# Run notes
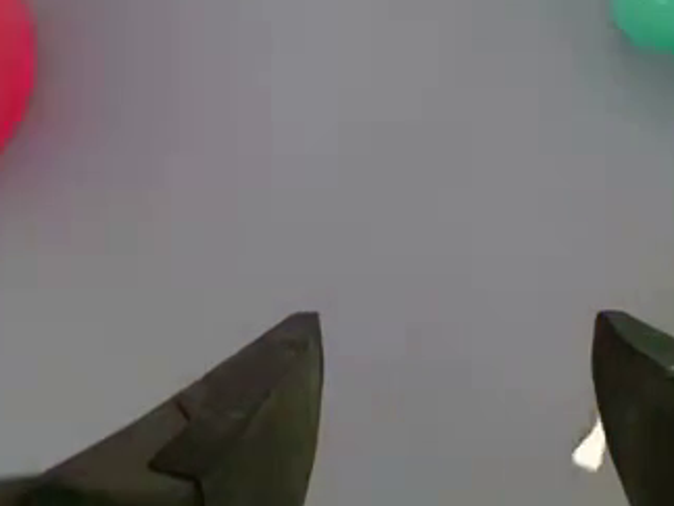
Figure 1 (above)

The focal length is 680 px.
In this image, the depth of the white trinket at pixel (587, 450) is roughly 0.224 m.
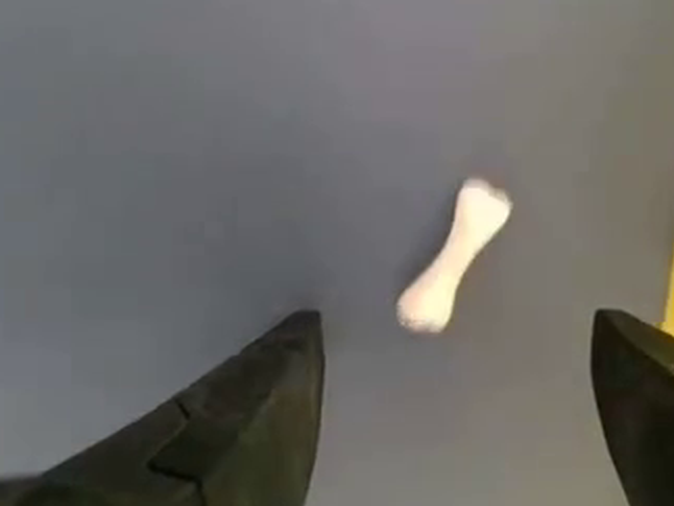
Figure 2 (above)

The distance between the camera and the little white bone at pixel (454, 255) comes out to 0.109 m.
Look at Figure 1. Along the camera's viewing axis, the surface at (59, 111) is 0.258 m out.
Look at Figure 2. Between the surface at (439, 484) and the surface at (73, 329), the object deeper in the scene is the surface at (439, 484).
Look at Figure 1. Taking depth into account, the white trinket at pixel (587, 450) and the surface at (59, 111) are 0.223 m apart.
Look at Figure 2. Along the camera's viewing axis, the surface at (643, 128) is 0.113 m out.
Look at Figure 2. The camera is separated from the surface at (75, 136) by 0.091 m.
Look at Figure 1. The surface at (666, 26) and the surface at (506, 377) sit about 0.130 m from each other.
